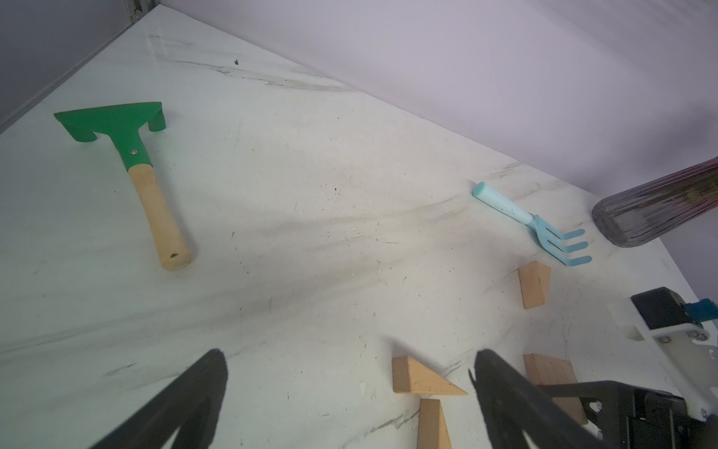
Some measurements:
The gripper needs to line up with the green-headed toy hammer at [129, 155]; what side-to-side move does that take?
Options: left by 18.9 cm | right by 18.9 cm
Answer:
left by 18.9 cm
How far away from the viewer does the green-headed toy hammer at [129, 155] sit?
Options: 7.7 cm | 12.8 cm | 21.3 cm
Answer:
21.3 cm
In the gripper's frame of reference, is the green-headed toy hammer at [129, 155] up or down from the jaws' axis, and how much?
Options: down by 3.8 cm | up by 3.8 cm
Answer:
up by 3.8 cm
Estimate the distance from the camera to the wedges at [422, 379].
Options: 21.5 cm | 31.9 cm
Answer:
21.5 cm
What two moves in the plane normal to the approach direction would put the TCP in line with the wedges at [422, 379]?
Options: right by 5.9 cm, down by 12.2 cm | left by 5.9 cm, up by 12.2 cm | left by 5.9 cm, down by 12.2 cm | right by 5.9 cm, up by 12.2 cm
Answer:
right by 5.9 cm, down by 12.2 cm
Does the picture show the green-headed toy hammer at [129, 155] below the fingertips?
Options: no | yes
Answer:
no
